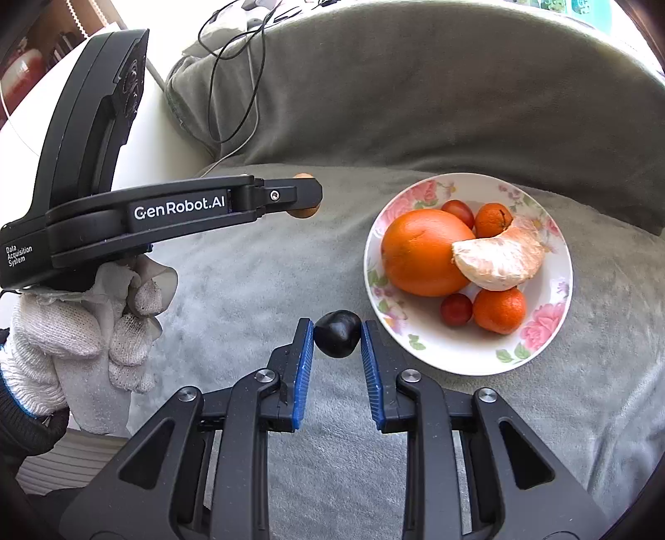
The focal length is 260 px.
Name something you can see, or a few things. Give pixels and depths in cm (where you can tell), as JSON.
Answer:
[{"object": "brown fruit", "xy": [302, 213]}, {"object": "small black fruit", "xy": [338, 333], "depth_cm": 11.3}]

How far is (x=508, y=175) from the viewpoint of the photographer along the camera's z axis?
0.232 metres

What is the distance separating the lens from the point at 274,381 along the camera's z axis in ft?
0.243

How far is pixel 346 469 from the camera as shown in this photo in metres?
0.148

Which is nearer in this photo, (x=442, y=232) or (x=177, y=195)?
(x=177, y=195)

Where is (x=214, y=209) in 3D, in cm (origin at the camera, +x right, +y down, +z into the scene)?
(-4.2, -1.8, 8.2)

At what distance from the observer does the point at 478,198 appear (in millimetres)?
209

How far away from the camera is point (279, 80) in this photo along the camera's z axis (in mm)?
252

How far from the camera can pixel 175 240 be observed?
1.150 ft

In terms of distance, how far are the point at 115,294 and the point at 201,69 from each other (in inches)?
14.01

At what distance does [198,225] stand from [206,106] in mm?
379

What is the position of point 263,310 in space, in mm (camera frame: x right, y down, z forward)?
(-70, 47, 244)

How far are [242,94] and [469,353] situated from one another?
0.400 meters

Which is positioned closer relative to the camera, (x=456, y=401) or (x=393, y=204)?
(x=456, y=401)

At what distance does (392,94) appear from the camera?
22.4cm

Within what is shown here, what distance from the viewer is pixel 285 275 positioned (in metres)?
0.255

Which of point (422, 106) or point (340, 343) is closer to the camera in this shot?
point (340, 343)

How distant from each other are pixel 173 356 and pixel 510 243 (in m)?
0.349
